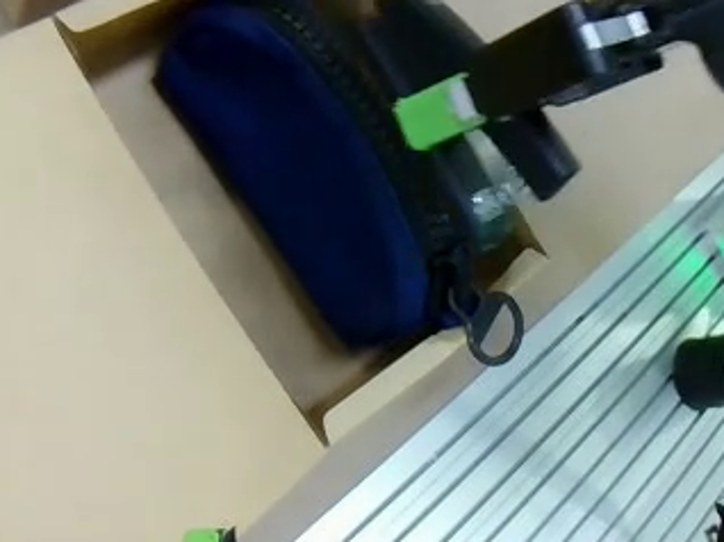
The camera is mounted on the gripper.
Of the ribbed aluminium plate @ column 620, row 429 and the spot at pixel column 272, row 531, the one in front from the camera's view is the spot at pixel column 272, row 531.
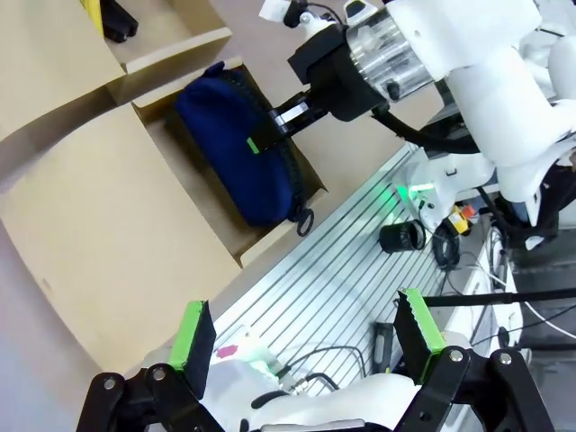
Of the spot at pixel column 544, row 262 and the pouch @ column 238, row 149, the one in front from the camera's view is the pouch @ column 238, row 149.
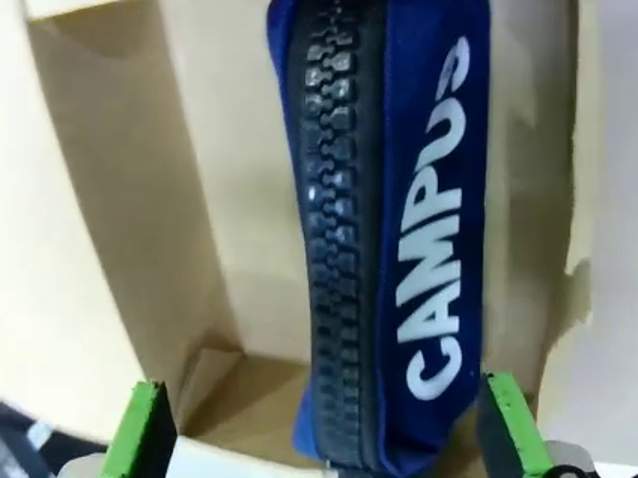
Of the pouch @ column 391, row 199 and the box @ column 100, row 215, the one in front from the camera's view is the pouch.
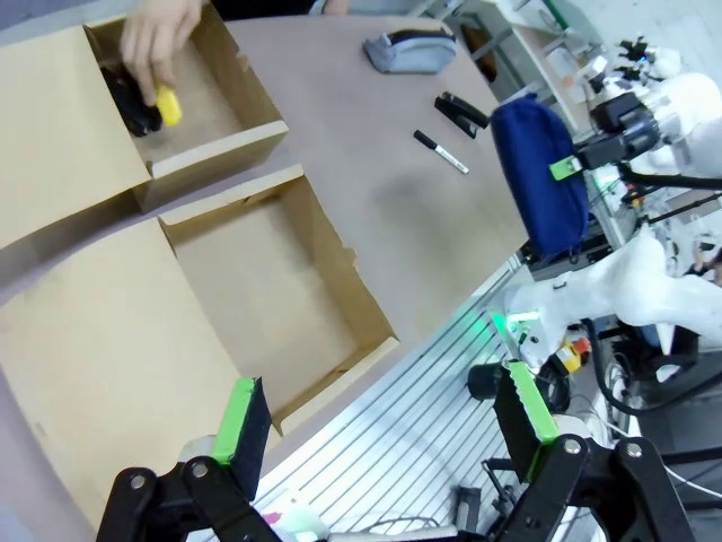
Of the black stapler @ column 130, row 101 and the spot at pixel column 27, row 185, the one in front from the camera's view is the spot at pixel column 27, row 185.
